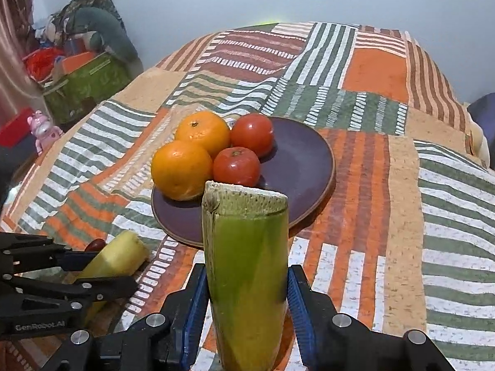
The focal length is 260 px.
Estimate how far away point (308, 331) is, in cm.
7.4
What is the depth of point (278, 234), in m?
0.096
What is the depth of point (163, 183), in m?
0.232
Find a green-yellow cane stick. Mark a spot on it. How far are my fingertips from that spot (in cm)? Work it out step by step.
Where the fingertips would meet: pixel (248, 281), depth ≈ 12.9 cm
Green-yellow cane stick: pixel (245, 275), depth ≈ 9.5 cm
Forward = object depth − fingertip depth = 9.5 − 12.9 = -3.4 cm
Right of the fingertips ≈ -0.1 cm
Down from the fingertips ≈ -1.2 cm
Straight-line distance = √(forward² + right² + down²) = √((-3.4)² + (-0.1)² + (-1.2)²) = 3.6 cm
